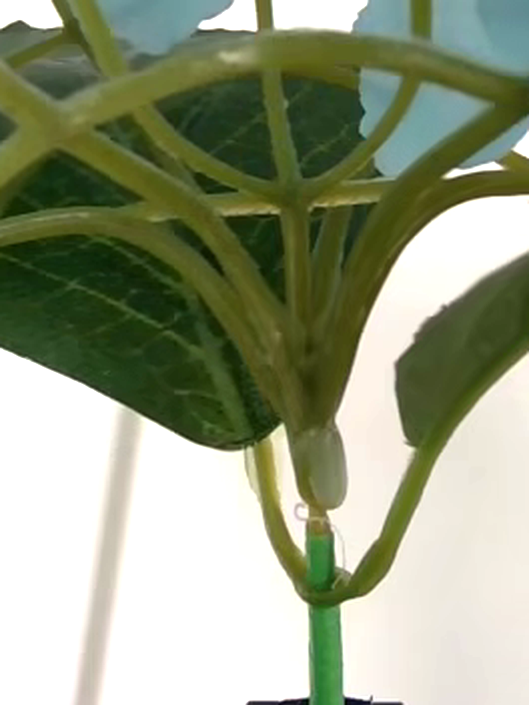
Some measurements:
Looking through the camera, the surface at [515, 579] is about 14.4 inches away.
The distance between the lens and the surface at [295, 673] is 13.9 inches.
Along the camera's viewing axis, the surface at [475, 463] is 14.3 inches out.
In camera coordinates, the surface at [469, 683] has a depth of 14.3 inches.
